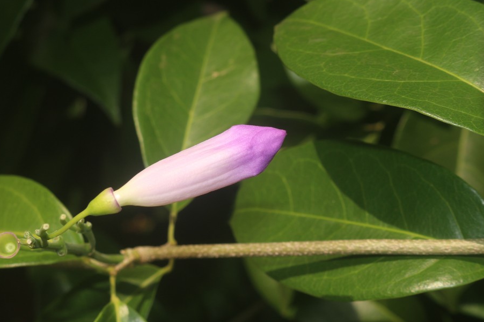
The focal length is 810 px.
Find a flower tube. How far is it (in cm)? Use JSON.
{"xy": [195, 169], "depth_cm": 20.3}
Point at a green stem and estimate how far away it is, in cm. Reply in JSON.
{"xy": [68, 224], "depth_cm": 20.3}
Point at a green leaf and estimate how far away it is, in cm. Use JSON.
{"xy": [396, 50], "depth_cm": 22.4}
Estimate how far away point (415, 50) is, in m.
0.222
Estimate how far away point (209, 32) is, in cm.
28.6
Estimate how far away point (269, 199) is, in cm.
25.6
